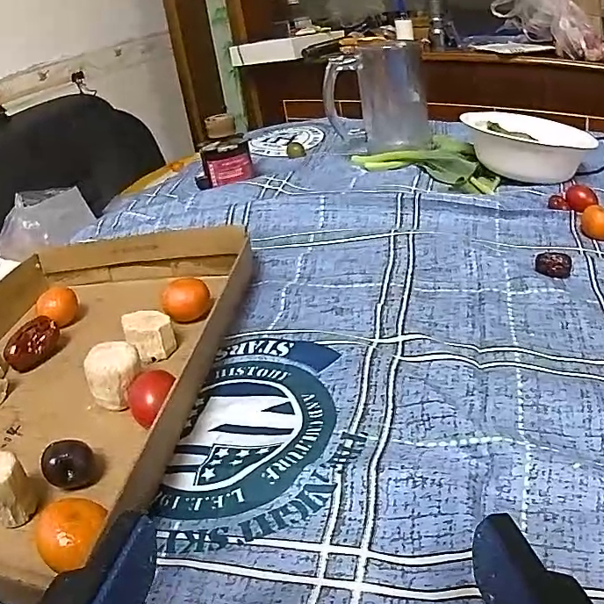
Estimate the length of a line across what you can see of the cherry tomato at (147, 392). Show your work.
True size ≈ 3.0 cm
Endpoints: (134, 418), (160, 369)
Size in pixels = sqrt((160 - 134)^2 + (418 - 369)^2) = 55 px
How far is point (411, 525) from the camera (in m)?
0.214
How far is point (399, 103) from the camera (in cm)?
55.9
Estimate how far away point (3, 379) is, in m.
0.309
